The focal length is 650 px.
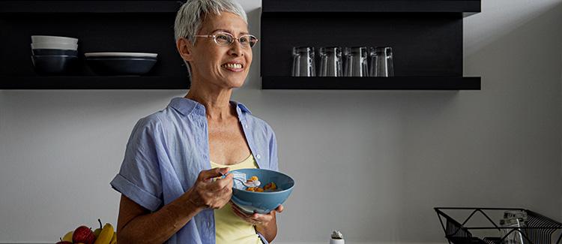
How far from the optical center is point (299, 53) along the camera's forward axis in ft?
7.11

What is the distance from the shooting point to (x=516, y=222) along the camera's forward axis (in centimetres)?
197

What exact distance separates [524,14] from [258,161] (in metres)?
1.30

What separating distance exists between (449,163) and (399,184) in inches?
7.6

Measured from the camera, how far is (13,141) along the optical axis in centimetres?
230

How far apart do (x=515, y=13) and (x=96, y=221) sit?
165cm

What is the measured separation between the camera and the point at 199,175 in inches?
48.9

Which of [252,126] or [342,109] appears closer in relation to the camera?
[252,126]

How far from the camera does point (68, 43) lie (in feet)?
7.03

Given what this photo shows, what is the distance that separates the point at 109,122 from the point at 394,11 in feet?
3.43

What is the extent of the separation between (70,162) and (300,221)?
0.84 metres

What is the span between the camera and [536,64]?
227cm

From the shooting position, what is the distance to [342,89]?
2086mm

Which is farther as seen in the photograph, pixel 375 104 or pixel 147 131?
pixel 375 104

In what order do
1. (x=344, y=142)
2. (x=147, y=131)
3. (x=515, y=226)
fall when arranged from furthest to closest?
(x=344, y=142) > (x=515, y=226) > (x=147, y=131)

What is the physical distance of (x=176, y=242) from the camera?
1.34 m

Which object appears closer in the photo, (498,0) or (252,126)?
(252,126)

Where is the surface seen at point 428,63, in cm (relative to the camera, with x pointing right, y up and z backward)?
(51, 20, -225)

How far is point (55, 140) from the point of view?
90.6 inches

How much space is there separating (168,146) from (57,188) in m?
1.14

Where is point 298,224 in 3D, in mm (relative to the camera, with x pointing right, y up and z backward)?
(62, -364, -2316)

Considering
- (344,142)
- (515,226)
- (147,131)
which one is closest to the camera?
(147,131)

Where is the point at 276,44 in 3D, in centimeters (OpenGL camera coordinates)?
(-1, 27, -224)
